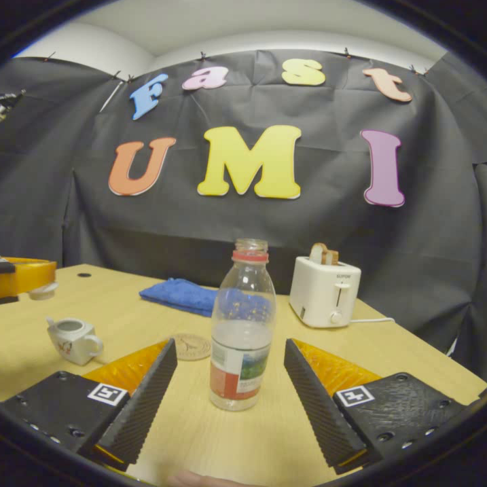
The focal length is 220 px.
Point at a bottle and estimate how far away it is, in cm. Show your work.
Location: (243, 312)
Endpoints: (212, 321), (273, 328)
Span in the image = sqrt((273 - 212)^2 + (328 - 321)^2) = 61 px
Physical span ≈ 5.8 cm
Distance from the camera = focal length * physical span / span in the image = 220 * 5.8 / 61 = 20.9 cm
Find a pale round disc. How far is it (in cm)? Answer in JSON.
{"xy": [192, 345], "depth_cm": 37.4}
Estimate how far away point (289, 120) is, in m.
0.656
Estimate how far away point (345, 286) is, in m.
0.452
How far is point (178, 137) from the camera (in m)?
0.767
